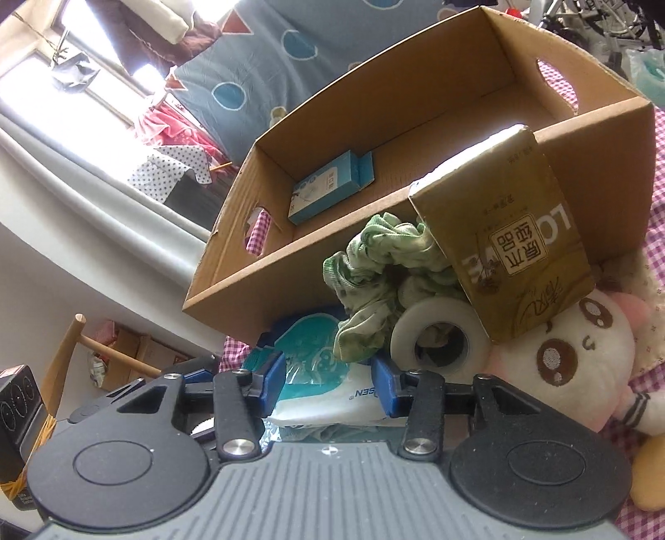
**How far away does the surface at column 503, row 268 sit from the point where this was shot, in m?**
0.101 metres.

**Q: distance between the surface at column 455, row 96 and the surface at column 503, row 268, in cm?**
32.4 centimetres.

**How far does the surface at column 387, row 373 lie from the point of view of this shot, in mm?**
104 millimetres.

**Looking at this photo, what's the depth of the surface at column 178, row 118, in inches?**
68.2 inches.

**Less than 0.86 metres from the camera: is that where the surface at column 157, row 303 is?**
No.

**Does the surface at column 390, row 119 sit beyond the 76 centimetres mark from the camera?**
No.

